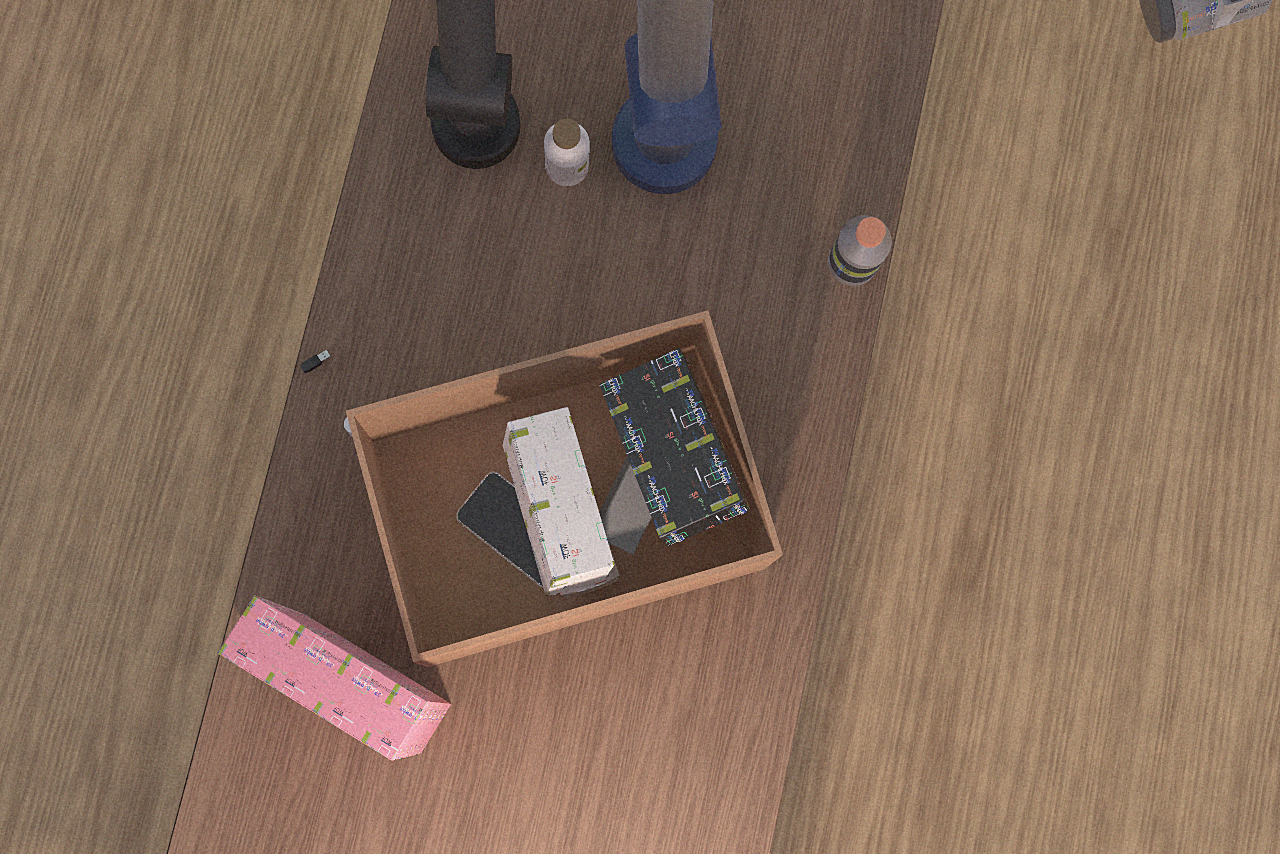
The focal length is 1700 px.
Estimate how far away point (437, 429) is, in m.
1.871
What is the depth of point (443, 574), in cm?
184.5
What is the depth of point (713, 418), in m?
1.879
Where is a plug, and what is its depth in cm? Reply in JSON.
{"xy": [314, 361], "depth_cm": 187.1}
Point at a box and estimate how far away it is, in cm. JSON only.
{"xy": [557, 501], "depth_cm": 165.6}
